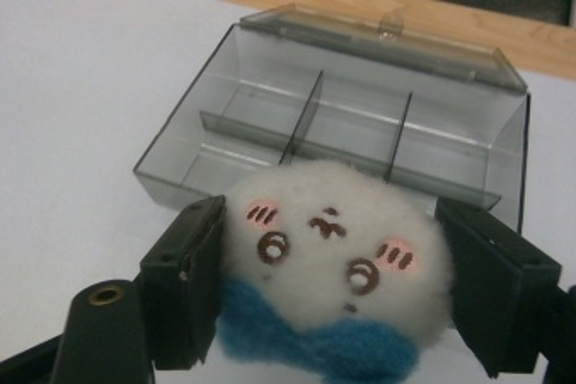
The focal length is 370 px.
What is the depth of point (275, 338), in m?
0.073
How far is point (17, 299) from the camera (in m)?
0.196
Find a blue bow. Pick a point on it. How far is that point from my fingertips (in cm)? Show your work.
Where the fingertips would meet: pixel (321, 226), depth ~ 11.2 cm
Blue bow: pixel (367, 354), depth ~ 6.9 cm
Forward = object depth - fingertip depth = 6.9 - 11.2 = -4.3 cm
Right of the fingertips ~ 0.5 cm
Down from the fingertips ~ 2.1 cm
Straight-line distance = sqrt(forward**2 + right**2 + down**2) = sqrt((-4.3)**2 + 0.5**2 + 2.1**2) = 4.8 cm
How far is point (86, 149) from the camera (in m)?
0.244
